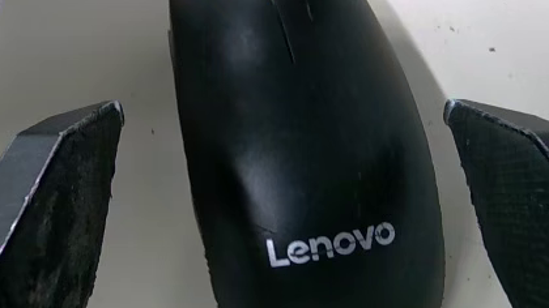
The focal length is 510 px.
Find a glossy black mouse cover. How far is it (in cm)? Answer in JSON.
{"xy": [311, 176], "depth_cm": 10.8}
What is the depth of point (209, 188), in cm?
11.7
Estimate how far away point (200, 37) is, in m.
0.142
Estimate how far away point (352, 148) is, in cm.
11.1
